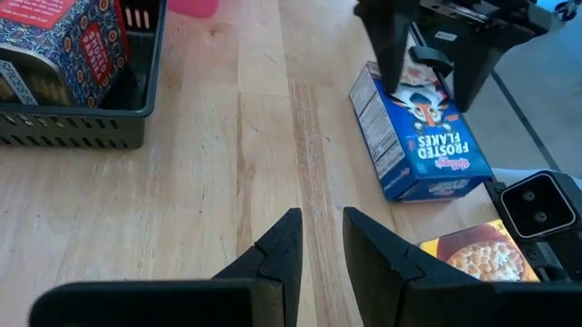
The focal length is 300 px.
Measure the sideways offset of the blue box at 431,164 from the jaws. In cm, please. For the fingers to line up with the blue box at 431,164, the hand should shift 9.0 cm to the right.
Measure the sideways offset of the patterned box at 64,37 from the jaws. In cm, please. For the fingers to line up with the patterned box at 64,37, the hand should shift 13.3 cm to the left.
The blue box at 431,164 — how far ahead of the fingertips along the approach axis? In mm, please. The blue box at 431,164 lies ahead of the gripper tips, along the gripper axis, by 105 mm.
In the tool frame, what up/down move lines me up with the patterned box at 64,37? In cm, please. The gripper's vertical error to the patterned box at 64,37, expressed in its own frame, is 6.7 cm up.
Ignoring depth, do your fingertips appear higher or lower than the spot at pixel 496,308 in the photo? In the photo, the fingertips appear higher than the spot at pixel 496,308.
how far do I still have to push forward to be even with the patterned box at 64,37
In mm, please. The axial distance from the jaws to the patterned box at 64,37 is 73 mm.
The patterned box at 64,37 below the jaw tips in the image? No.
